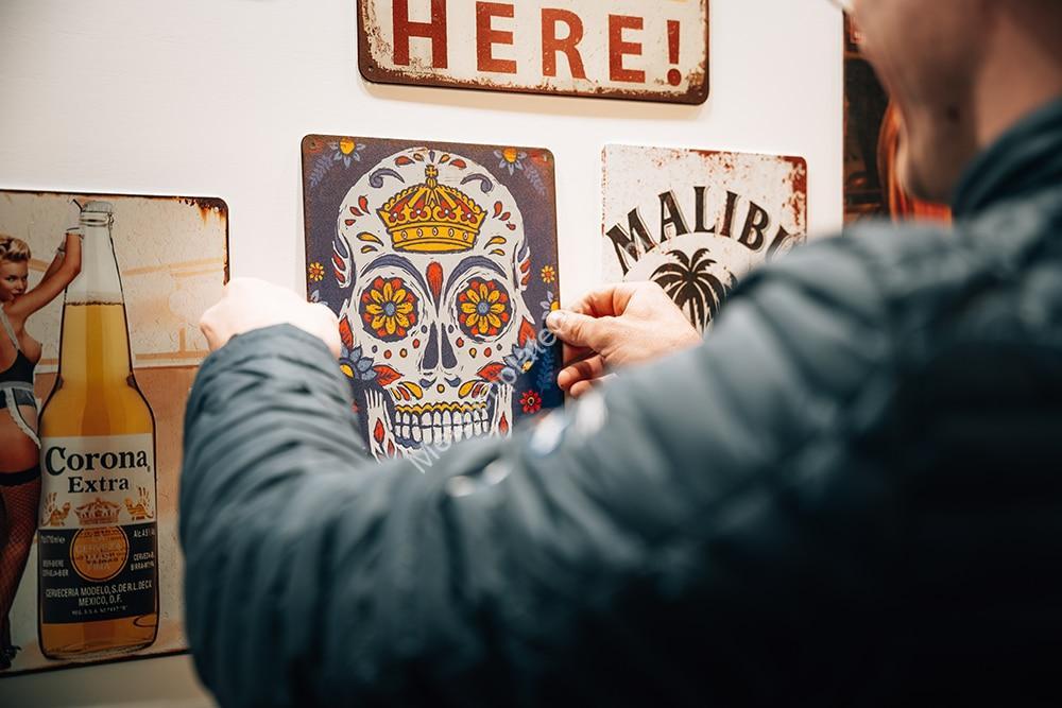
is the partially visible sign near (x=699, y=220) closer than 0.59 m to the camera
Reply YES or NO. NO
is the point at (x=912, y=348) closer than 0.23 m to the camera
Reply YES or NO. NO
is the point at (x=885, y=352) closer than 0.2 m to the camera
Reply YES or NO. NO
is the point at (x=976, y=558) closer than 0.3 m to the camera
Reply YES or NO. NO
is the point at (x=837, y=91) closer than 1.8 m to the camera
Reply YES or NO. YES
